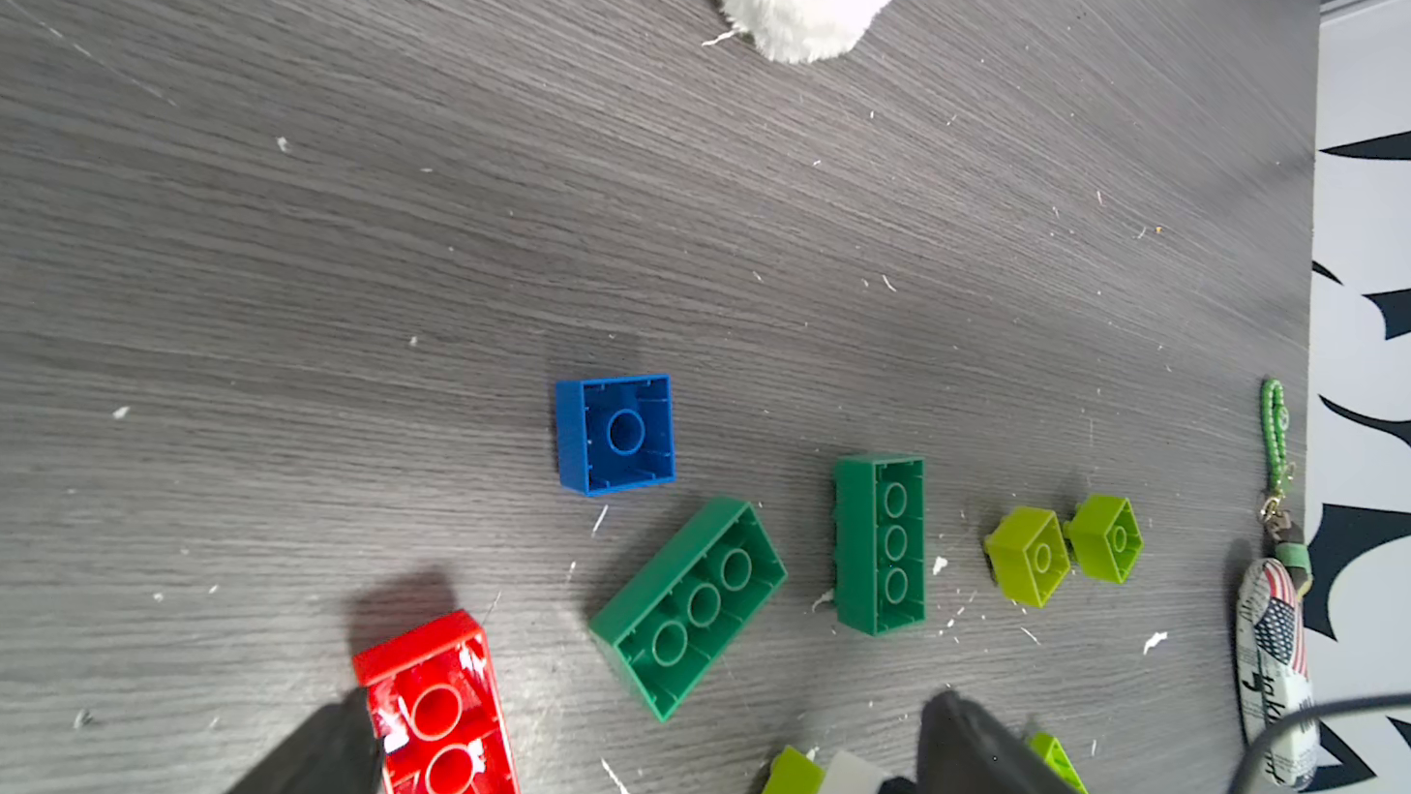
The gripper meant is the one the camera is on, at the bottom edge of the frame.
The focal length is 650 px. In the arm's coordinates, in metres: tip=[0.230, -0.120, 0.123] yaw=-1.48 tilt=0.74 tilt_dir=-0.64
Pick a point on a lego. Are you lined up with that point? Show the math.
Lego: pixel (686, 603)
Going straight down, the gripper lands at: (440, 582)
Gap right in the picture ≈ 0.072 m
Gap up in the picture ≈ -0.012 m
Picture right, in the arm's axes = (cos(yaw), sin(yaw)) = (cos(-1.48), sin(-1.48)) = (0.091, -0.996)
Picture up, in the arm's axes = (-sin(yaw), cos(yaw)) = (0.996, 0.091)
Move = gap right × picture right + gap up × picture up = 0.072 × (0.091, -0.996) + (-0.012) × (0.996, 0.091) = (-0.005, -0.073) m
New position = tip + move = (0.230, -0.120) + (-0.005, -0.073) = (0.225, -0.193) m
Length of the move = √((-0.005)² + (-0.073)²) = 0.073 m
Lined up (within 0.02 m)? 0.073 ≥ 0.02, so no
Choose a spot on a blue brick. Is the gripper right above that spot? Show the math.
Blue brick: pixel (609, 413)
Going straight down, the gripper lands at: (440, 582)
Gap right in the picture ≈ 0.043 m
Gap up in the picture ≈ 0.045 m
Picture right, in the arm's axes = (cos(yaw), sin(yaw)) = (cos(-1.48), sin(-1.48)) = (0.091, -0.996)
Picture up, in the arm's axes = (-sin(yaw), cos(yaw)) = (0.996, 0.091)
Move = gap right × picture right + gap up × picture up = 0.043 × (0.091, -0.996) + 0.045 × (0.996, 0.091) = (0.049, -0.039) m
New position = tip + move = (0.230, -0.120) + (0.049, -0.039) = (0.279, -0.159) m
Length of the move = √(0.049² + (-0.039)²) = 0.063 m
Lined up (within 0.02 m)? 0.063 ≥ 0.02, so no
